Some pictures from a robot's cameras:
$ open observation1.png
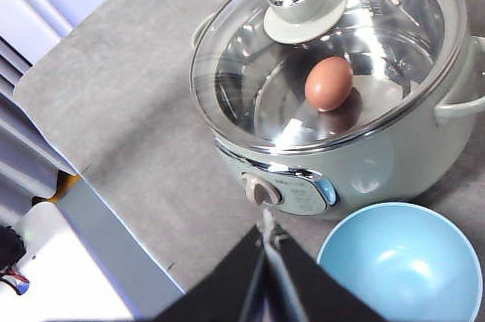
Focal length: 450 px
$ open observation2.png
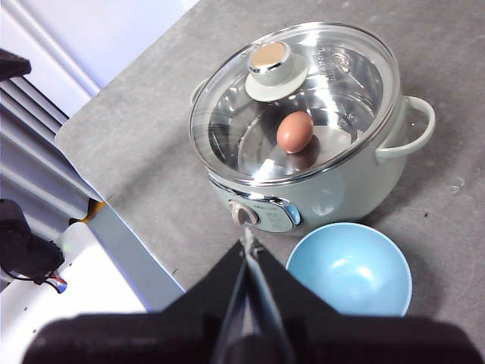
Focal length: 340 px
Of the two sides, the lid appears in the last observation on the right.
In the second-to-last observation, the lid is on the right.
